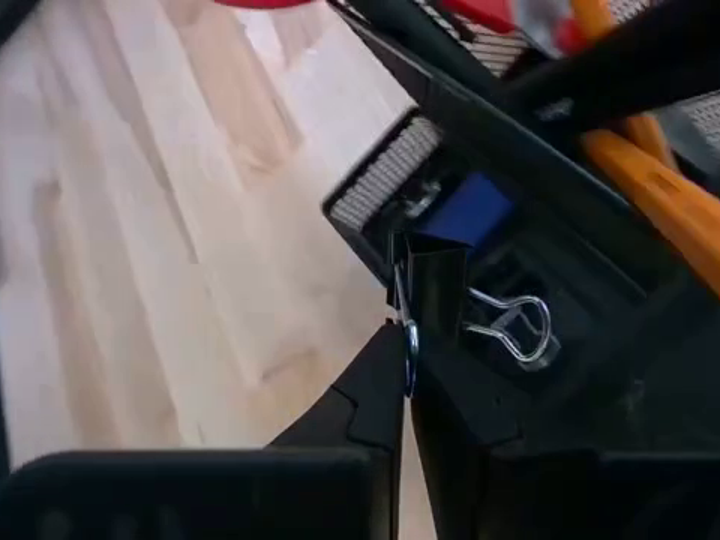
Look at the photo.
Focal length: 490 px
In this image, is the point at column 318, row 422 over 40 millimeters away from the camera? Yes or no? yes
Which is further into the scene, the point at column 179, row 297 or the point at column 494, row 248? the point at column 179, row 297
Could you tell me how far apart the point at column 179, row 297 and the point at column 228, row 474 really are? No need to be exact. 255 millimeters
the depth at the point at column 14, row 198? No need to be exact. 383 millimeters
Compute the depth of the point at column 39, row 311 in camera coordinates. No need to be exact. 334 millimeters
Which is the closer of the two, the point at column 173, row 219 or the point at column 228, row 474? the point at column 228, row 474
